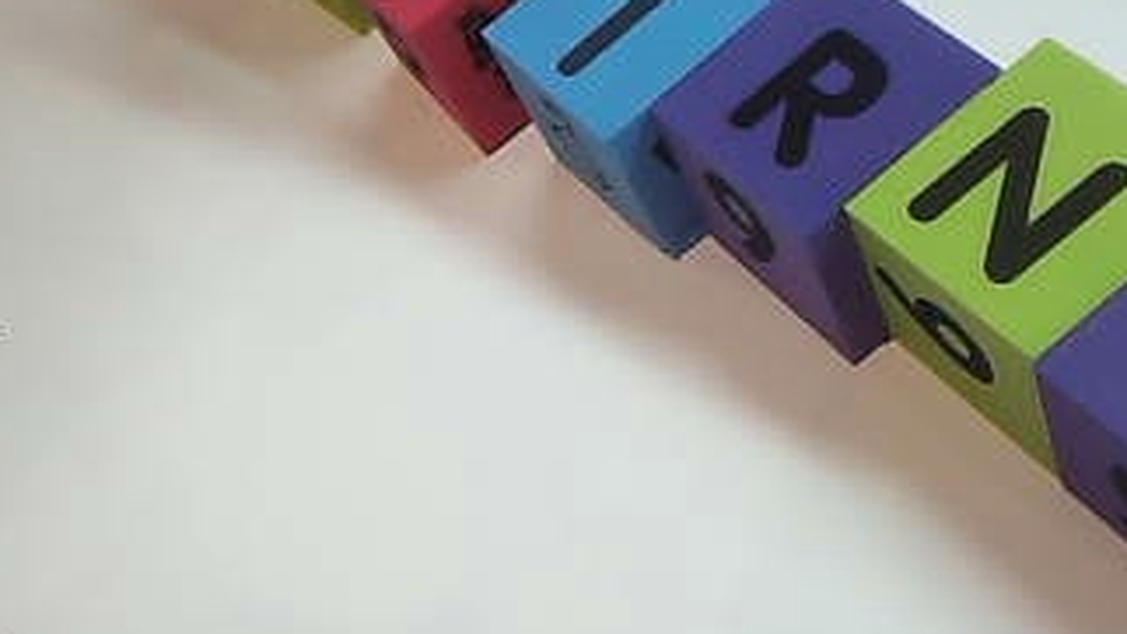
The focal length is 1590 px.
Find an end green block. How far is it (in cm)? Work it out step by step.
Pixel: (1058, 187)
Edges: (931, 367), (1121, 85)
Apparent size = sqrt((1121 - 931)^2 + (367 - 85)^2) = 340 px
Actual size: about 6.4 cm
Depth = focal length * actual size / apparent size = 1590 * 6.4 / 340 = 29.9 cm
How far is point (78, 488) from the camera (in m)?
0.41
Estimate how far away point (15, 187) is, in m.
0.48
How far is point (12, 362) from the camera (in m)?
0.44
